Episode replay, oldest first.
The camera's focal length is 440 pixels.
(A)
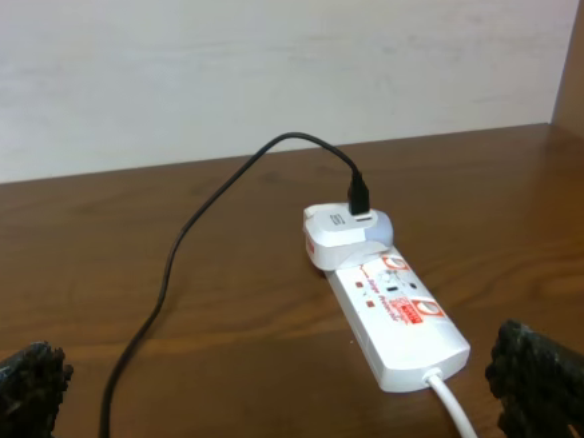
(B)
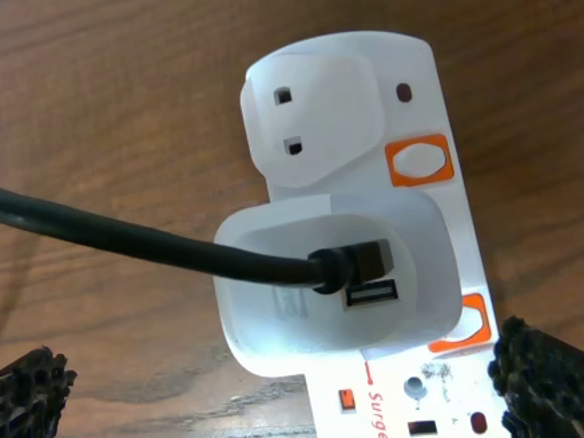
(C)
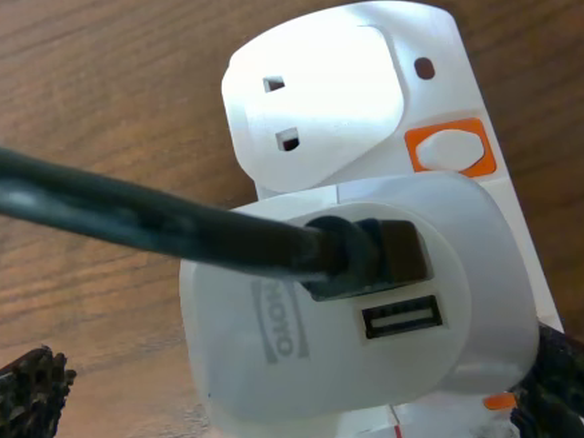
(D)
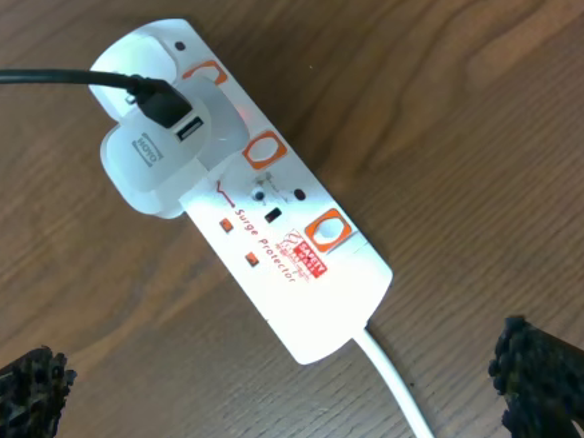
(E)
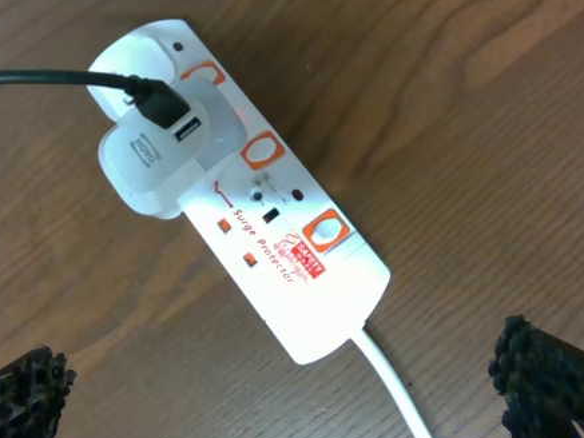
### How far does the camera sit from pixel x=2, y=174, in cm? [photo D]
Around 26.5 centimeters.

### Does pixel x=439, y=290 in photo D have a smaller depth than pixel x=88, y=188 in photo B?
No.

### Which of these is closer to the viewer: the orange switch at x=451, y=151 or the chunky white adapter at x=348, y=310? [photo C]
The chunky white adapter.

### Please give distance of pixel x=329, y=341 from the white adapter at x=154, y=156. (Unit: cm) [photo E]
Around 12.1 centimeters.

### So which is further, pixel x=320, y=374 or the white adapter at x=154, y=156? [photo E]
Pixel x=320, y=374.

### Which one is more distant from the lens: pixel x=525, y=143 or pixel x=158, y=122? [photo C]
Pixel x=158, y=122.

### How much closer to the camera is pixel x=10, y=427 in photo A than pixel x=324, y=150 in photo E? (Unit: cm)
17.7 centimeters.

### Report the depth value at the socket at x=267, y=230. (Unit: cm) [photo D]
Around 22.2 centimeters.

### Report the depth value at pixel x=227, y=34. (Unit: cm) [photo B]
Around 18.7 centimeters.

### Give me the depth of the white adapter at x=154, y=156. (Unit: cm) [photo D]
Around 19.5 centimeters.

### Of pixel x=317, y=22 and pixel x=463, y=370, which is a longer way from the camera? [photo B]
Pixel x=317, y=22.

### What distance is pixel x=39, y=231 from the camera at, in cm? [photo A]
Around 45.5 centimeters.

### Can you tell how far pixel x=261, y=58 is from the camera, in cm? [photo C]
Around 12.5 centimeters.

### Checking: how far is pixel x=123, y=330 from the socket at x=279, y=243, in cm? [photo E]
Around 10.9 centimeters.

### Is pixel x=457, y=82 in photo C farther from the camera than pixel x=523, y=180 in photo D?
No.

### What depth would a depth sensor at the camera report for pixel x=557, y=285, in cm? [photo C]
Around 12.7 centimeters.

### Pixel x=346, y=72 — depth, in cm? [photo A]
Around 59.6 centimeters.

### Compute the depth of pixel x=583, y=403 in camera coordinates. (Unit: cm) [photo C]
Around 6.8 centimeters.

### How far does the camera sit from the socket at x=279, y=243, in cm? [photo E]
Around 22.0 centimeters.

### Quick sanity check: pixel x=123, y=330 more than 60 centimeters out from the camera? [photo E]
No.

